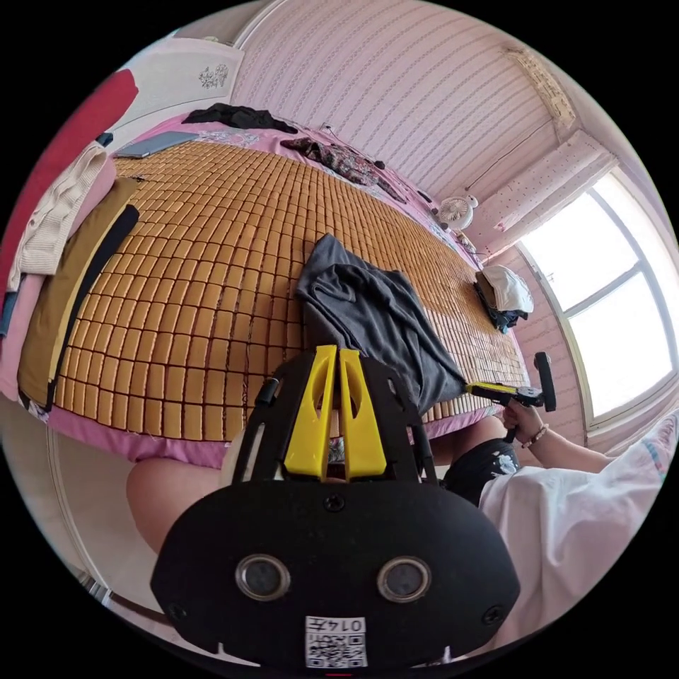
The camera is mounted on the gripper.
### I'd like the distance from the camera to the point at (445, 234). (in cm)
I'd estimate 103.0 cm.

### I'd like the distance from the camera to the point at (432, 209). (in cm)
I'd estimate 112.1 cm.

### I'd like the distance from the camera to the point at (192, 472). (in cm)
I'd estimate 16.2 cm.

